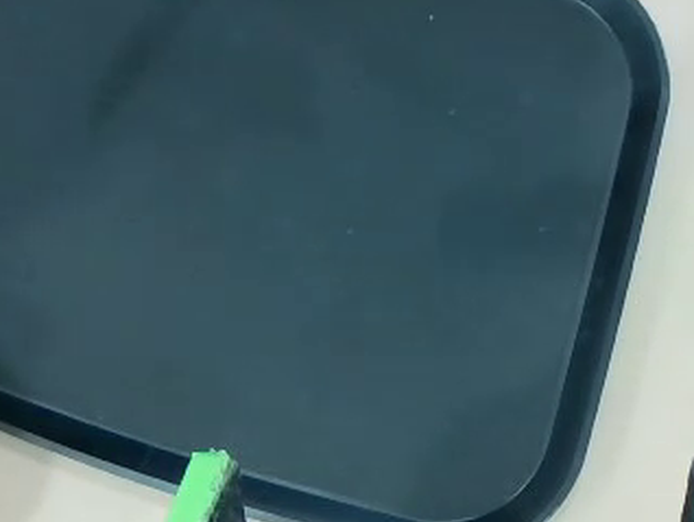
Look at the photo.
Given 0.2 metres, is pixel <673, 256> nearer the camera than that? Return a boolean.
false
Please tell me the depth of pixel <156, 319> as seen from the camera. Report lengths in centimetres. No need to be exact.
33 centimetres
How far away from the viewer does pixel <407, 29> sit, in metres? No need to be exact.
0.33 metres
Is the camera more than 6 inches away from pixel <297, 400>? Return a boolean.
true
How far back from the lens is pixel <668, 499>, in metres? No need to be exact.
0.32 metres
